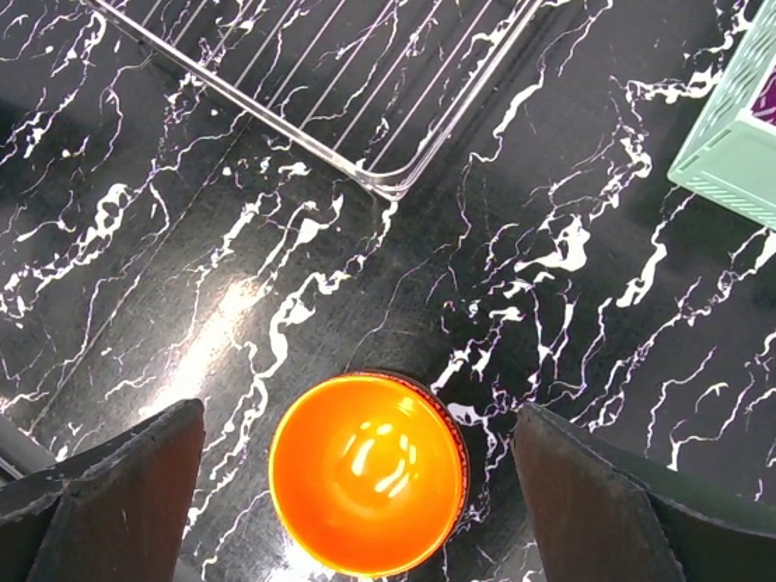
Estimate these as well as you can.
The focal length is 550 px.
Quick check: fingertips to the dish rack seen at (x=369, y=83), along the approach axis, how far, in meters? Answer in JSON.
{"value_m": 0.333}
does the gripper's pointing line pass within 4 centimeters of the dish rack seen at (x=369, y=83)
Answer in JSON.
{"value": false}
